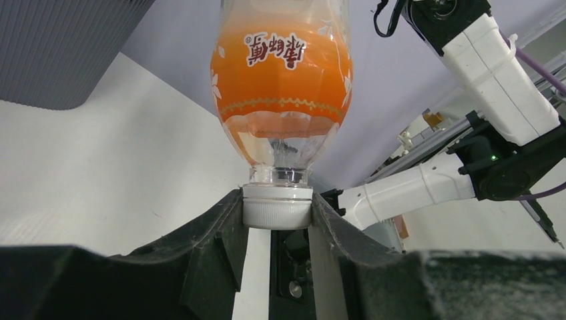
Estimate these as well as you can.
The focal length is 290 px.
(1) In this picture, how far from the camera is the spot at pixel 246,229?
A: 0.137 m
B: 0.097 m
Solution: A: 0.137 m
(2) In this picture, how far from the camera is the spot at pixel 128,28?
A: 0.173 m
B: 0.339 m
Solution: B: 0.339 m
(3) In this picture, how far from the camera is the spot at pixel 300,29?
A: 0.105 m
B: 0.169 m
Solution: A: 0.105 m
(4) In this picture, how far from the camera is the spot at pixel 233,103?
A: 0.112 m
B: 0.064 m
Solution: A: 0.112 m
